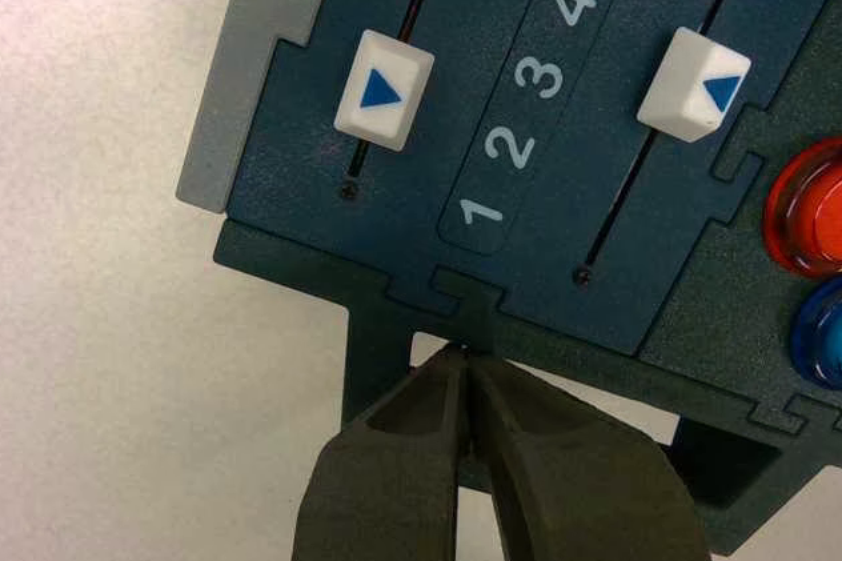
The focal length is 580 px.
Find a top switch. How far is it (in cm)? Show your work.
Location: (700, 75)
Edge pixels: (672, 135), (716, 42)
Apparent size = √((716 − 672)² + (135 − 42)²) = 103 px
True size ≈ 1.8 cm
Distance from the camera = focal length × true size ÷ apparent size = 580 × 1.8 ÷ 103 = 10.1 cm
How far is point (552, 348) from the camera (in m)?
0.136
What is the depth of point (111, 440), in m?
0.165
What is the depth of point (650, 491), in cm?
7.4
